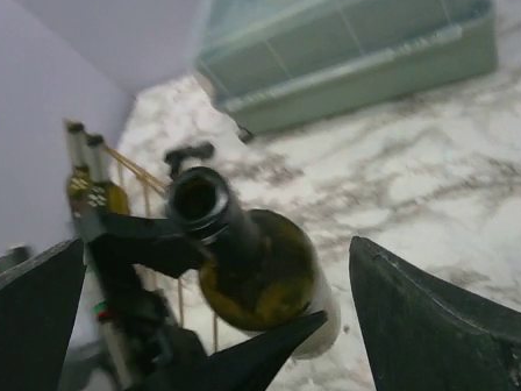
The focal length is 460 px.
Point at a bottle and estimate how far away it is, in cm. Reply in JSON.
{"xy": [261, 279], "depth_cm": 24.3}
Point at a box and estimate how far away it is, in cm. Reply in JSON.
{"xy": [366, 11], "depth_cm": 55.4}
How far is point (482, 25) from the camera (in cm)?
52.9
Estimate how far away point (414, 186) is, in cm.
59.6
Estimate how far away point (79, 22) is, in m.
1.03
